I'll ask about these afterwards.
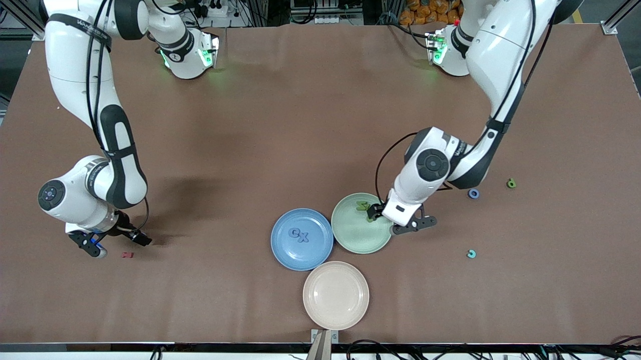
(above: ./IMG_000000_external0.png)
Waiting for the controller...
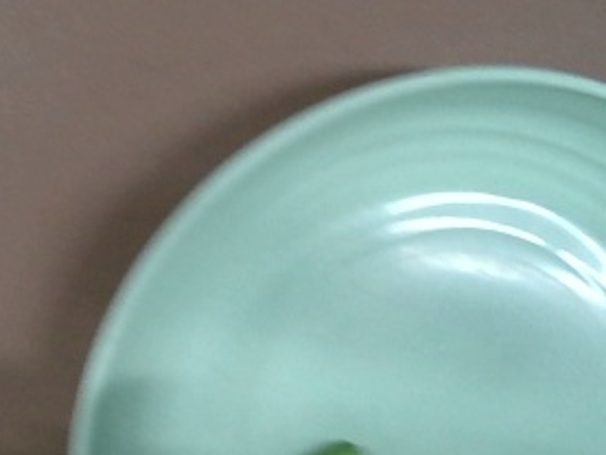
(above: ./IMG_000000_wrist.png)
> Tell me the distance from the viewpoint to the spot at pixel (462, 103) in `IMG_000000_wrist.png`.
206 mm
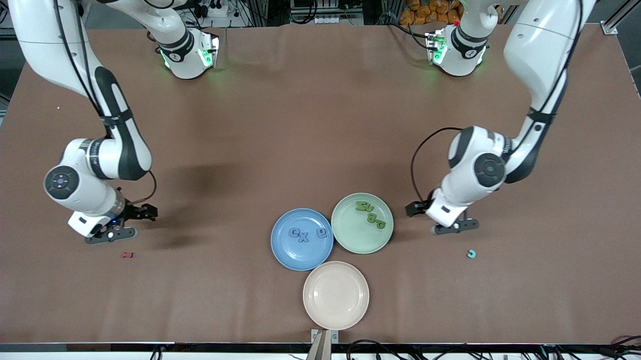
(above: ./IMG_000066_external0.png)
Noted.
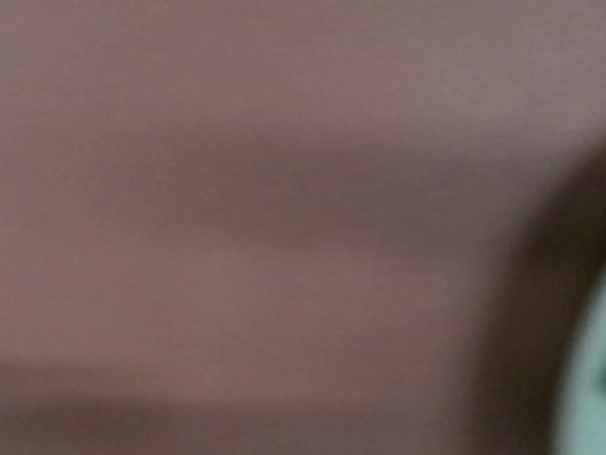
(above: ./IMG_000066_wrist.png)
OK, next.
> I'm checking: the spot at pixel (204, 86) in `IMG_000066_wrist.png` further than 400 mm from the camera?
Nope
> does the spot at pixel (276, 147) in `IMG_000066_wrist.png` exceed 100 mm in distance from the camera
Yep
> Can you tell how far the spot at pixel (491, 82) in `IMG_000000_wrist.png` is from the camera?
199 mm
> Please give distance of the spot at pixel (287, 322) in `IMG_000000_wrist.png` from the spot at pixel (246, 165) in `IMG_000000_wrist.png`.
50 mm
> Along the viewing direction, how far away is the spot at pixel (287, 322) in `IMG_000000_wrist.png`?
219 mm
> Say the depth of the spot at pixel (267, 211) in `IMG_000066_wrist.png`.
225 mm
